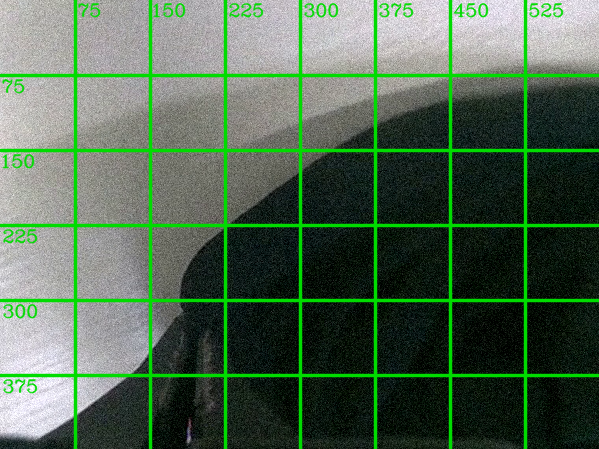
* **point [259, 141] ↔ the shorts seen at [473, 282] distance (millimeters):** 90
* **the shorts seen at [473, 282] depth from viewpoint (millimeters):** 213
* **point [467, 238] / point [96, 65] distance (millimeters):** 122
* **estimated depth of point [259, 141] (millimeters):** 173
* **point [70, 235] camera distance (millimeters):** 162
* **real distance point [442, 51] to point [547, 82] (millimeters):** 39
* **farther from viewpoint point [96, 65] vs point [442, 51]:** point [442, 51]
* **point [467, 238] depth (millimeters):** 202
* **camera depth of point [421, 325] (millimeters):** 202
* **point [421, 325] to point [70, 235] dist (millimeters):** 112
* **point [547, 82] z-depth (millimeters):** 200
